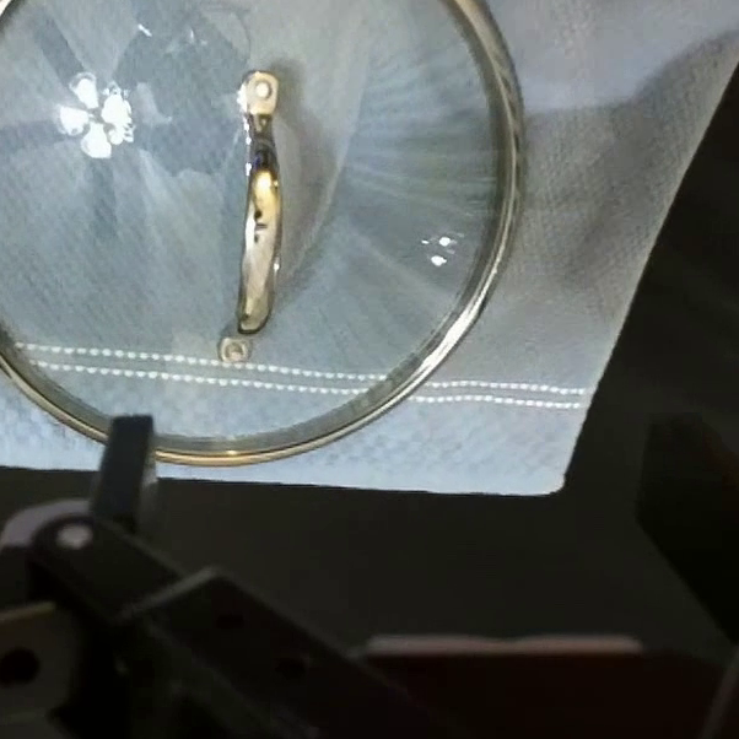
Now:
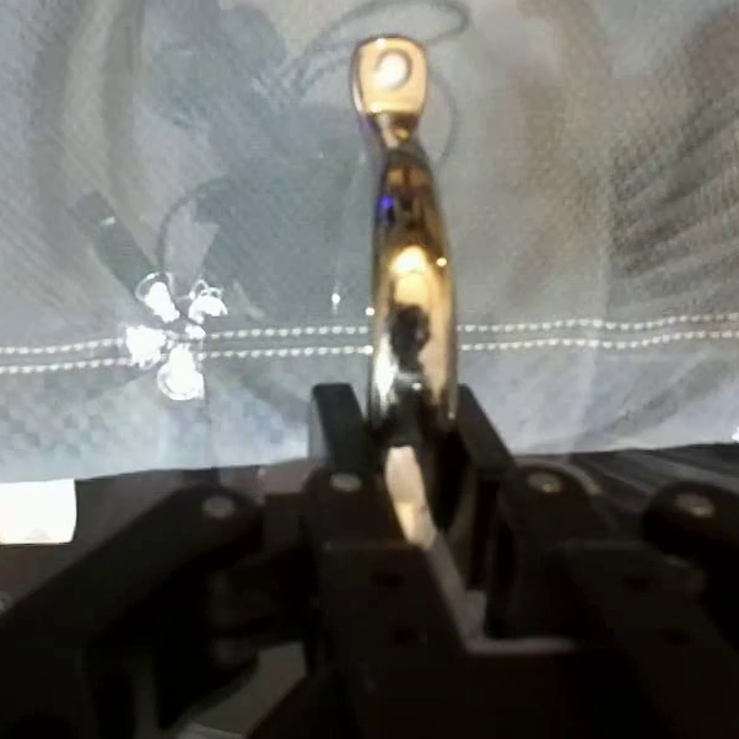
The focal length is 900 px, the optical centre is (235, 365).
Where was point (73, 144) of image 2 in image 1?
out of view
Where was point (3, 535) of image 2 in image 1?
out of view
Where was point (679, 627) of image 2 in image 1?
on the gripper
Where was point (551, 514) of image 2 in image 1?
on the gripper
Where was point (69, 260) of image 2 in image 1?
out of view
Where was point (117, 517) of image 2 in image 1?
out of view
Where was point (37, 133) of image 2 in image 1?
out of view
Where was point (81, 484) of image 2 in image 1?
out of view
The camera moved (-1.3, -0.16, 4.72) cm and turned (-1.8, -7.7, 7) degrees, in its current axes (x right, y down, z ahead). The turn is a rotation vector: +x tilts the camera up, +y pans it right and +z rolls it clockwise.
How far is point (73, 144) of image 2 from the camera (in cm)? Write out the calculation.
Same point in image 1: out of view, so can't triangulate
Estimated depth ~ 33.5 cm
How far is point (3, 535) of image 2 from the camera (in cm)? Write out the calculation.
Same point in image 1: out of view, so can't triangulate
Estimated depth ~ 41.3 cm
